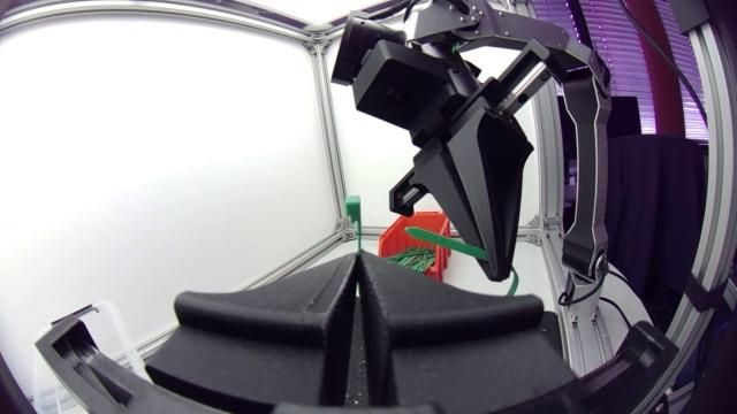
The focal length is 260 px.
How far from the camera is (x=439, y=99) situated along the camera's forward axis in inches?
5.79

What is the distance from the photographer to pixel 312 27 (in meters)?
0.787

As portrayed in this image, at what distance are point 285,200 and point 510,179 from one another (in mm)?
717

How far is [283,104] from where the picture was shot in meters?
0.785

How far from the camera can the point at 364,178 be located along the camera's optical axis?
94.1 centimetres

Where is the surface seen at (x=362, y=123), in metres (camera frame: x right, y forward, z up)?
(0.016, 0.894, 0.223)

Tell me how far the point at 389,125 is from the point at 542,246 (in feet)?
1.999

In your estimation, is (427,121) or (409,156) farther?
(409,156)

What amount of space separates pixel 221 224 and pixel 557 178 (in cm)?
91.1

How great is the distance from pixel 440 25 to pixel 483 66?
0.602 m

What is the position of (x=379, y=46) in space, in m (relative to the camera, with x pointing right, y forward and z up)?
(0.013, 0.140, 0.084)

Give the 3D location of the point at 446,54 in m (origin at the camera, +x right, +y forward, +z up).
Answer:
(0.079, 0.201, 0.118)

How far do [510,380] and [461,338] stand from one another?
0.012 meters

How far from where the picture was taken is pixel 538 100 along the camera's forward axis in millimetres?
569

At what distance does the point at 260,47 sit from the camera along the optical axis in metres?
0.691

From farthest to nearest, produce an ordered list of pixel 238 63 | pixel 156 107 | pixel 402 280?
pixel 238 63
pixel 156 107
pixel 402 280

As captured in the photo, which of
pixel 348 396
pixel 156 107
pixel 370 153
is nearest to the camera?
pixel 348 396

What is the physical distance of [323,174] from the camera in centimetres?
94.4

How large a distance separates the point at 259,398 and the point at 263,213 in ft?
2.372

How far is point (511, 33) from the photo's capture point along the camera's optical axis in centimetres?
19.8

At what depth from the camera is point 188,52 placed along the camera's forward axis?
0.483 metres

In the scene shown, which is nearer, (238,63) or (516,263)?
(516,263)
